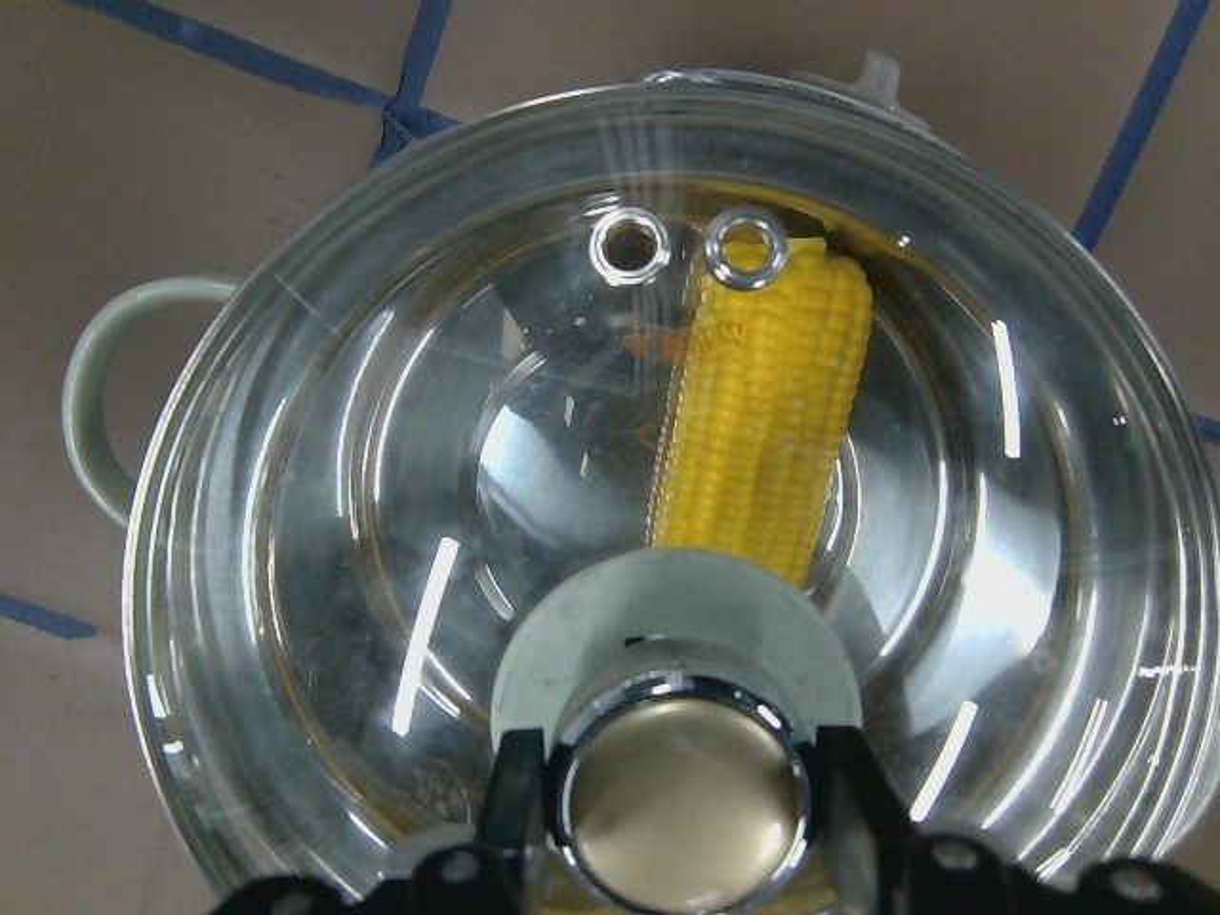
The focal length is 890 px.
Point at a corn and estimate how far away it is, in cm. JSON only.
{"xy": [769, 376], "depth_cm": 23.3}
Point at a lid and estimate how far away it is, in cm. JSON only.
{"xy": [408, 429], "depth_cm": 27.4}
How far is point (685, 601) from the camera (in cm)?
16.3
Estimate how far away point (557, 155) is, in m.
0.195
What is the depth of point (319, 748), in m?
0.235
